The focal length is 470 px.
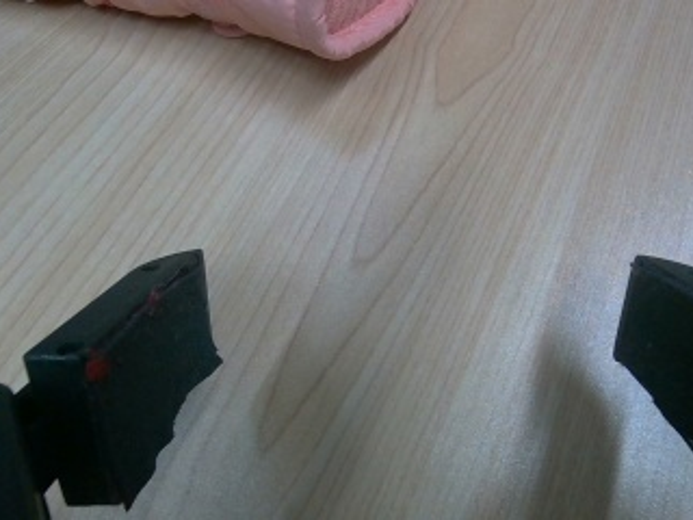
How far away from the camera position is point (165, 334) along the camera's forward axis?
0.08m

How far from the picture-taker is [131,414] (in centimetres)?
7.0

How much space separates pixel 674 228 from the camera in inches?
4.59

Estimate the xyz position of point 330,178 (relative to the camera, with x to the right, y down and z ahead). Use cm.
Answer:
(-0.4, -2.4, 13.7)

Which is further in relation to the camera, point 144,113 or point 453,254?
point 144,113

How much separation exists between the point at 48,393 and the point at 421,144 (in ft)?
0.36

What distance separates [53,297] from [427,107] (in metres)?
0.12

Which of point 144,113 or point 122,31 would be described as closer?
point 144,113

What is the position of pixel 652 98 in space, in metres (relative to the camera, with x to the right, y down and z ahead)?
(0.092, -0.048, 0.135)

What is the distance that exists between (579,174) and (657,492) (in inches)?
3.13

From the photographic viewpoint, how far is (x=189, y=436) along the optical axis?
0.365 ft

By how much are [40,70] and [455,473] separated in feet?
0.63

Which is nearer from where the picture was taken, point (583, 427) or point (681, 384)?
point (681, 384)

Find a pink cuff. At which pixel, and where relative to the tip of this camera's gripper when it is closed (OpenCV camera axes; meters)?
(345, 22), offset (-0.016, -0.080, 0.031)

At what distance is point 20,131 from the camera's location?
0.535 ft

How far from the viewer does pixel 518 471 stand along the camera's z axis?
98 mm

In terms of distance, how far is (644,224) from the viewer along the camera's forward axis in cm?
11.8

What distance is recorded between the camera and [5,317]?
13.2cm
